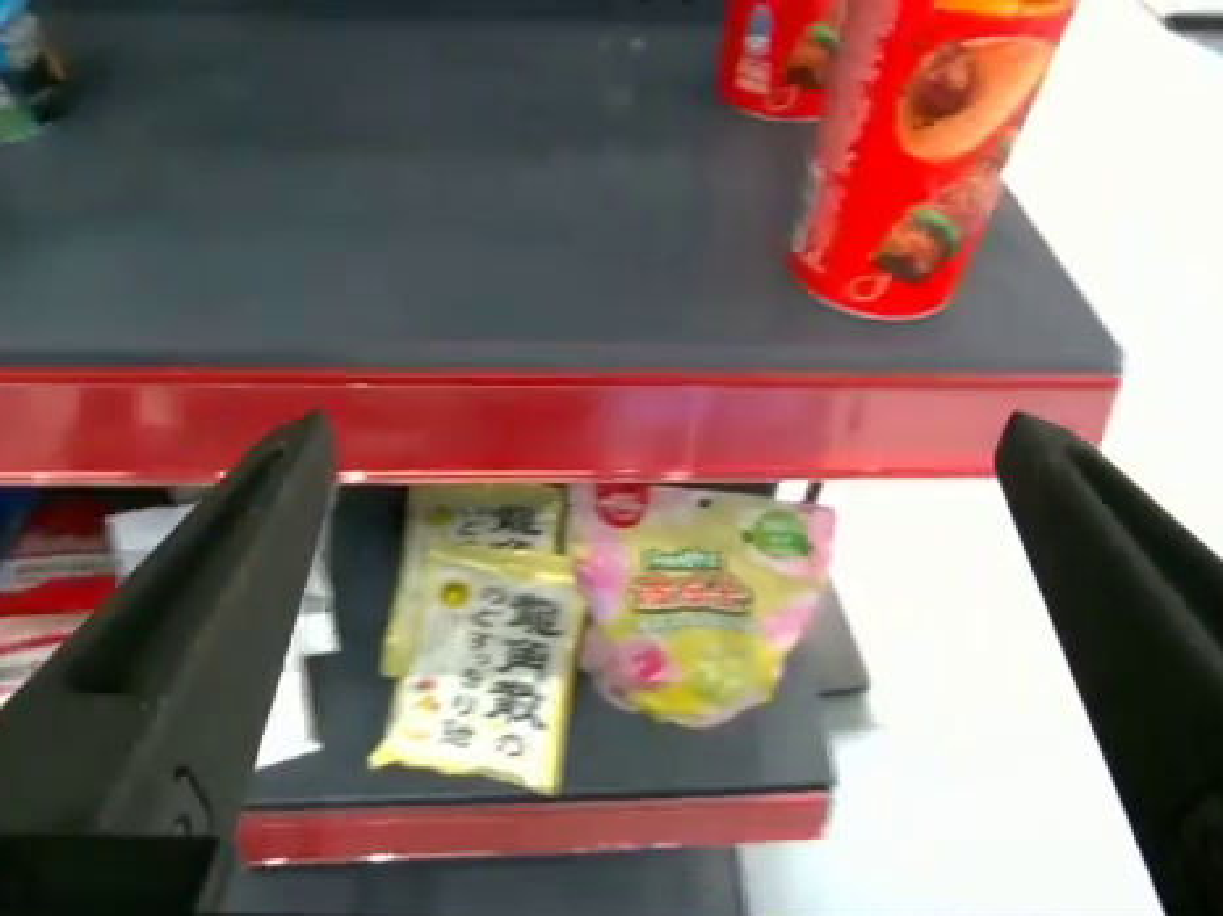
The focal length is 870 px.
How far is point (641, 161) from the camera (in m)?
0.38
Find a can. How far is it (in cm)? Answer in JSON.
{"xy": [946, 61], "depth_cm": 24.8}
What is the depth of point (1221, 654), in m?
0.09
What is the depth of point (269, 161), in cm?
37.0
